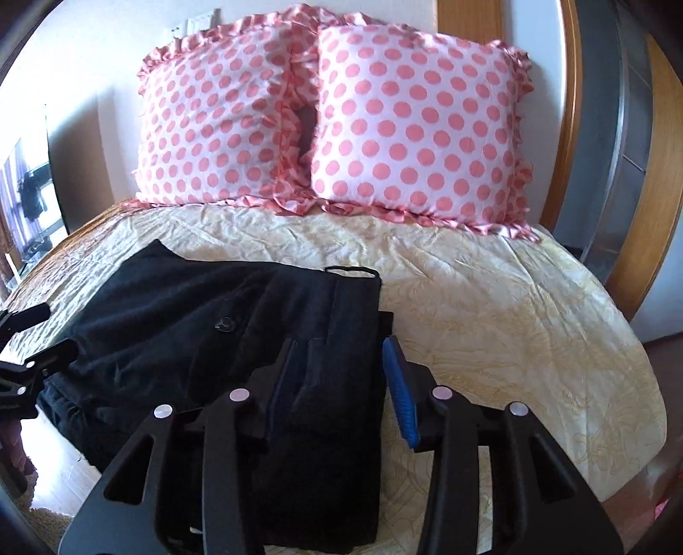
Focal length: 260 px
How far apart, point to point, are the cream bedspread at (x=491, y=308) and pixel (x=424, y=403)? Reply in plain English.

Roughly 23.1 centimeters.

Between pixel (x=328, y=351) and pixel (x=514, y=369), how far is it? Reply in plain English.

About 17.2 centimeters apart.

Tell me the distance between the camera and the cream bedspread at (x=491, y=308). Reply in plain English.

25.8 centimeters from the camera.

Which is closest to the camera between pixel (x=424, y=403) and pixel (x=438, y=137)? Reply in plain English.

That would be pixel (x=424, y=403).

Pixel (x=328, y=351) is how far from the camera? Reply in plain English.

Its depth is about 17.6 centimeters.

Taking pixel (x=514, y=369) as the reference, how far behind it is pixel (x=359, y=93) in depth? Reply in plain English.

Close to 16.2 centimeters.

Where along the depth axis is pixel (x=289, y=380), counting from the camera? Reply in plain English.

9.4 centimeters.

